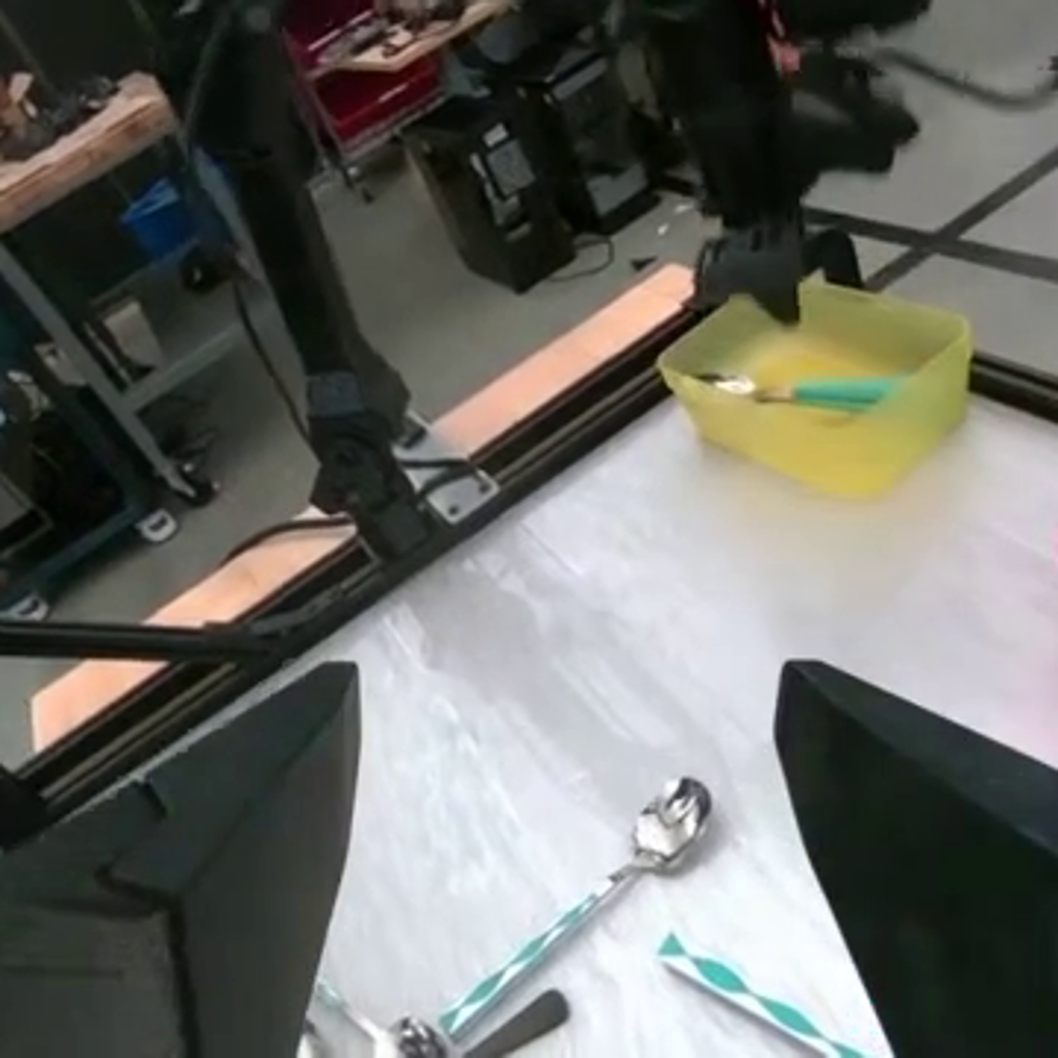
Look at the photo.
Before I pick it up, is the yellow bin wider than 300 mm?
Answer: No.
Estimate how far the spoon at pixel (677, 818) lies from the teal handle at pixel (480, 1000) in the physical scene. I need it in millimeters.
Answer: 132 mm.
i need the depth for the yellow bin
I need it in millimeters.
Answer: 666 mm.
